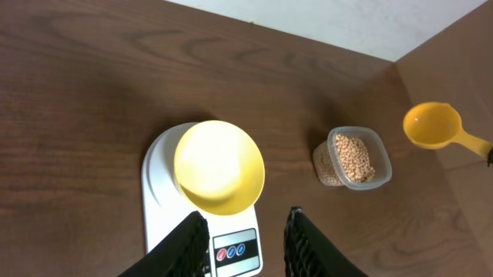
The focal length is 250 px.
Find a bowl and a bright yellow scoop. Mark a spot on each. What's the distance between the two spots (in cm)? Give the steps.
Bowl: pixel (219, 169), depth ≈ 34.9 cm
Bright yellow scoop: pixel (434, 129), depth ≈ 34.0 cm
Gap across the image ≈ 30.0 cm
Depth gap = 34.9 − 34.0 = 0.9 cm
Distance = √(gap across the image² + depth gap²) = √(30.0² + 0.9²) = 30.0 cm
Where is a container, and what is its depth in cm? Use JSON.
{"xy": [365, 134], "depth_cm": 52.0}
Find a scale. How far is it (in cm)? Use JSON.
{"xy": [235, 250], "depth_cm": 33.6}
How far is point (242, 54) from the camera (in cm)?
51.0
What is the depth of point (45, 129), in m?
0.291
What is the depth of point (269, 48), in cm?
56.5
